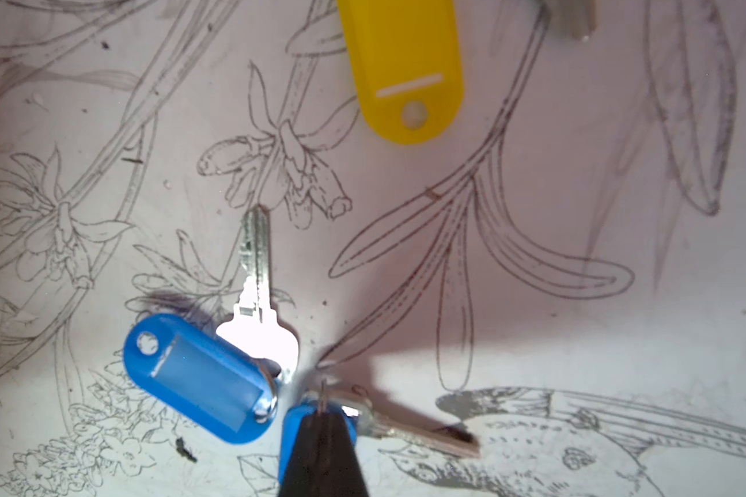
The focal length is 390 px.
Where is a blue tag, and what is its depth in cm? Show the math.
Position in the image: (186, 367)
Edge pixels: (130, 331), (271, 420)
Size in pixels = √((271 - 130)² + (420 - 331)²) = 167 px
Actual size ≈ 4.9 cm
Depth = focal length · actual size / size in pixels = 390 · 4.9 / 167 = 11.4 cm
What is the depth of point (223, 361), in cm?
11.5
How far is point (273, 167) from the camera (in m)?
0.098
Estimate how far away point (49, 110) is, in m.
0.106
